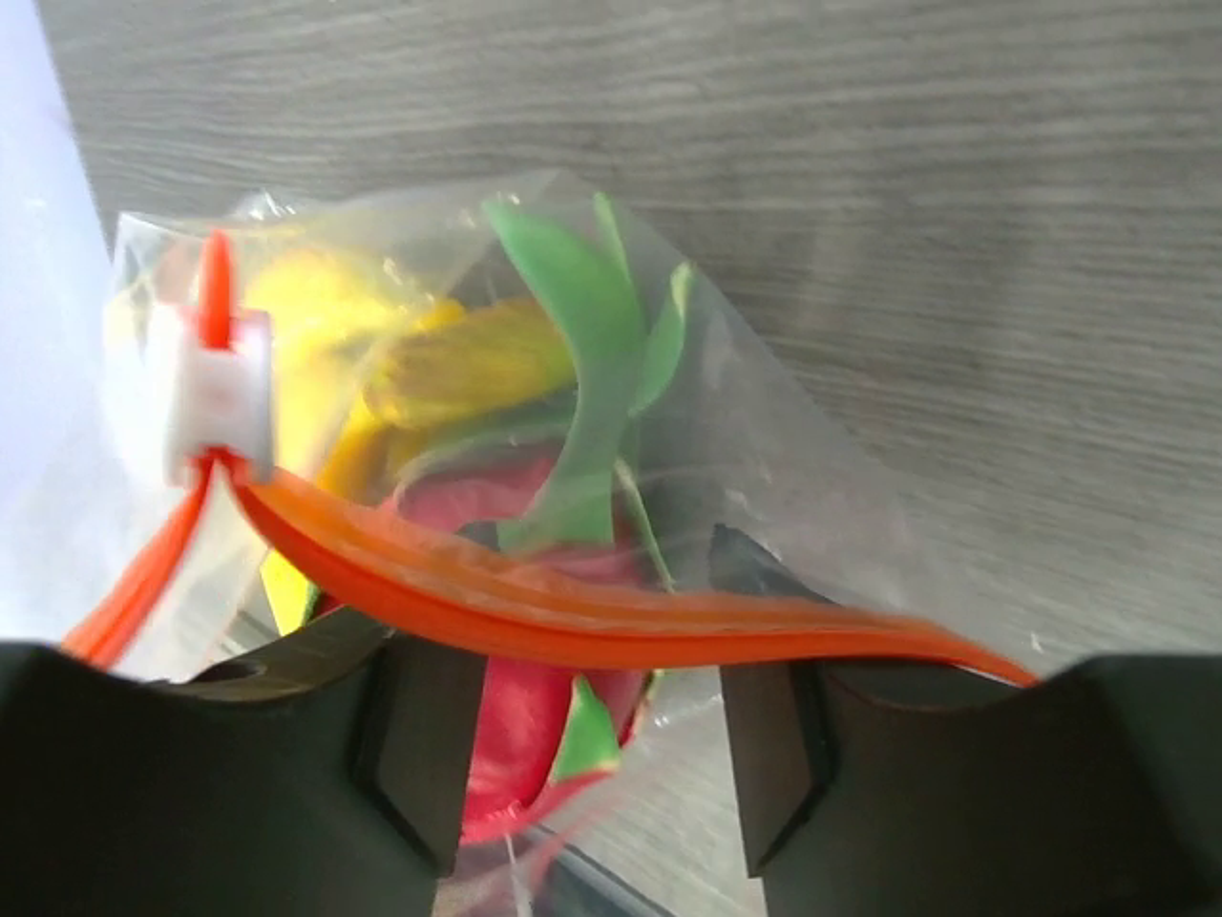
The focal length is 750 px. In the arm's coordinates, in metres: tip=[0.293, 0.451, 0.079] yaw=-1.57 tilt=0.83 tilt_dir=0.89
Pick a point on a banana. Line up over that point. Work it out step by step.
Banana: at (411, 363)
Where the gripper would land: (740, 469)
Offset right in the image ≈ -0.066 m
Offset up in the image ≈ 0.025 m
Image right, in the arm's axes = (cos(yaw), sin(yaw)) = (cos(-1.57), sin(-1.57)) = (0.001, -1.000)
Image up, in the arm's axes = (-sin(yaw), cos(yaw)) = (1.000, 0.001)
Move = offset right * image right + offset up * image up = -0.066 * (0.001, -1.000) + 0.025 * (1.000, 0.001) = (0.025, 0.066) m
New position = tip + move = (0.293, 0.451) + (0.025, 0.066) = (0.318, 0.517) m
Distance to move = sqrt(0.025^2 + 0.066^2) = 0.071 m
Lined up before moving (within 0.02 m)? 0.071 >= 0.02, so no
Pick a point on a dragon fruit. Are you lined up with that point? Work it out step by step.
Dragon fruit: at (506, 755)
Where the gripper would land: (740, 469)
Offset right in the image ≈ -0.003 m
Offset up in the image ≈ -0.039 m
Image right, in the arm's axes = (cos(yaw), sin(yaw)) = (cos(-1.57), sin(-1.57)) = (0.001, -1.000)
Image up, in the arm's axes = (-sin(yaw), cos(yaw)) = (1.000, 0.001)
Move = offset right * image right + offset up * image up = -0.003 * (0.001, -1.000) + (-0.039) * (1.000, 0.001) = (-0.039, 0.003) m
New position = tip + move = (0.293, 0.451) + (-0.039, 0.003) = (0.254, 0.454) m
Distance to move = sqrt((-0.039)^2 + 0.003^2) = 0.039 m
Lined up (within 0.02 m)? 0.039 >= 0.02, so no
